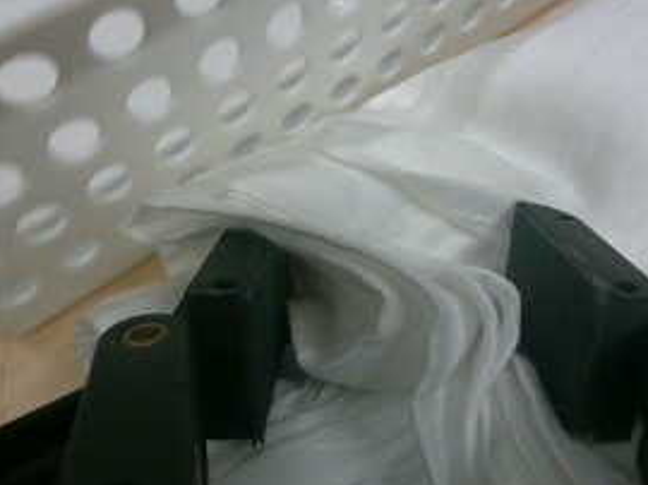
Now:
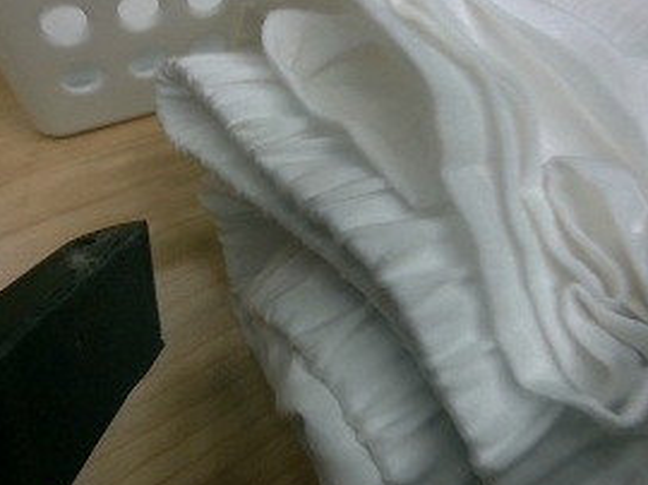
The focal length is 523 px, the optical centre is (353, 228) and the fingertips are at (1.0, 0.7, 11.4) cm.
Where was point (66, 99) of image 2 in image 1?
[9, 312]
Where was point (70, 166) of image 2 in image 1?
[41, 363]
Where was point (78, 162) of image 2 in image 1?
[47, 355]
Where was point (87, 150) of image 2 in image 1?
[53, 340]
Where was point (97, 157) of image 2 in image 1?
[64, 345]
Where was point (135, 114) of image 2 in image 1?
[89, 290]
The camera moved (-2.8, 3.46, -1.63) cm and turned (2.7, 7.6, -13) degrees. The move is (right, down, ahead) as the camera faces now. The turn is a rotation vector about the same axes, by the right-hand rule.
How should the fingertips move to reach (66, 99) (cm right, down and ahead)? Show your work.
In image 1: (9, 312)
Lens distortion: small
With the camera's turn undone = (9, 312) rotated by (-2.7, -7.6, 13) degrees = (-117, 250)
Parallax in x = -117 - 66 = -183 px
Pixels from centre = -117 - 353 = -470 px
Depth = (focal length * move right - pixels from centre * move ahead) / parallax = (523 * (-2.8) - (-470) * (-1.63)) / (-183) = (-1464.4 - 766.1) / (-183) = -2230.5 / (-183) = 12.2 cm
Right of the camera = (x - centre x) * depth / focal length = (66 - 353) * 12.2 / 523 = -6.7 cm
Down from the camera = (y - centre y) * depth / focal length = (99 - 228) * 12.2 / 523 = -3.0 cm
Offset = (right, down, depth) - fingertips = (-6.7, -3.0, 12.2) - (1.0, 0.7, 11.4) = (-7.7, -3.7, 0.8) cm
If I closed now, would that point be between the fingertips? no
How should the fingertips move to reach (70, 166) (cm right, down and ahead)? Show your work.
In image 1: (41, 363)
Lens distortion: small
With the camera's turn undone = (41, 363) rotated by (-2.7, -7.6, 13) degrees = (-95, 314)
Parallax in x = -95 - 70 = -165 px
Pixels from centre = -95 - 353 = -448 px
Depth = (focal length * move right - pixels from centre * move ahead) / parallax = (523 * (-2.8) - (-448) * (-1.63)) / (-165) = (-1464.4 - 730.24) / (-165) = -2194.64 / (-165) = 13.3 cm
Right of the camera = (x - centre x) * depth / focal length = (70 - 353) * 13.3 / 523 = -7.2 cm
Down from the camera = (y - centre y) * depth / focal length = (166 - 228) * 13.3 / 523 = -1.6 cm
Offset = (right, down, depth) - fingertips = (-7.2, -1.6, 13.3) - (1.0, 0.7, 11.4) = (-8.2, -2.3, 1.9) cm
If I closed now, would that point be between the fingertips? no
